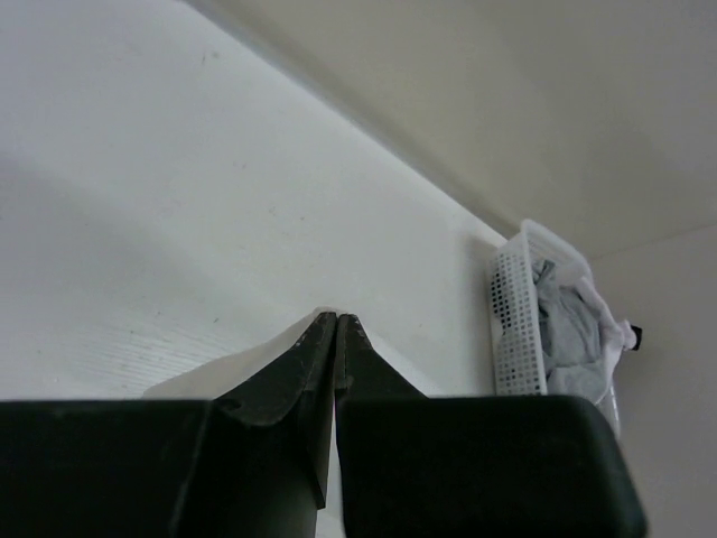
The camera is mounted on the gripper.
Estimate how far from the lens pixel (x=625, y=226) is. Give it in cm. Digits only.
83.6
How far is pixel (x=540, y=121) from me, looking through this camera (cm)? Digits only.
64.4
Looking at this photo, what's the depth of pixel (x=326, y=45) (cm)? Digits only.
58.3
